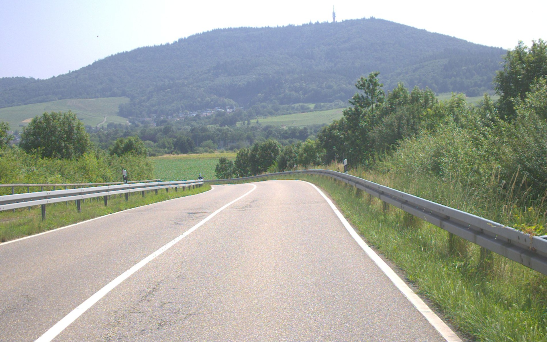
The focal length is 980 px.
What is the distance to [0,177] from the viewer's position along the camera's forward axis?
117 feet

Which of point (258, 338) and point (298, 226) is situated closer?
point (258, 338)

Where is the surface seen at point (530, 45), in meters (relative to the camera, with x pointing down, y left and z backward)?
(-3.55, -7.54, -28.48)

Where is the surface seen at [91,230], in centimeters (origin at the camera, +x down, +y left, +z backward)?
(128, 366, -1986)

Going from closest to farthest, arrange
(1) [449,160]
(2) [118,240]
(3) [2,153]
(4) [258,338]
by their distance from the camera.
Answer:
(4) [258,338], (2) [118,240], (1) [449,160], (3) [2,153]

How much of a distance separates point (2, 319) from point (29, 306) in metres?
0.69

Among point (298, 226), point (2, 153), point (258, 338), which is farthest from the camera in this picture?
point (2, 153)

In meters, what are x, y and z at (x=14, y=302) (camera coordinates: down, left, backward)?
(1.31, 2.51, -9.52)

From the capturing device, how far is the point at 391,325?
319 inches

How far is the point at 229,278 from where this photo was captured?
11.1 meters

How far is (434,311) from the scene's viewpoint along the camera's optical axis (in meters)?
8.79

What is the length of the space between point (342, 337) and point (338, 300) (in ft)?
5.92

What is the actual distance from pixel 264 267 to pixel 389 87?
1969 inches

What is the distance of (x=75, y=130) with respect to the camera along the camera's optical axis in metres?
59.3

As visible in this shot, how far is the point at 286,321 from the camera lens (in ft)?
27.3

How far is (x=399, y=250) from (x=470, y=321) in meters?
5.24

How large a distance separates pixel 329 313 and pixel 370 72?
173ft

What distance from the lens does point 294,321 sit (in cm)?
831

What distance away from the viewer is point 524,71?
27826 mm

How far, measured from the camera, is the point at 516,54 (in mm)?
28335

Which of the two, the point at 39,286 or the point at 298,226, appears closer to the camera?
the point at 39,286

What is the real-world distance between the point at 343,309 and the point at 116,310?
2073 millimetres

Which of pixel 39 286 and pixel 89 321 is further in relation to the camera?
pixel 39 286
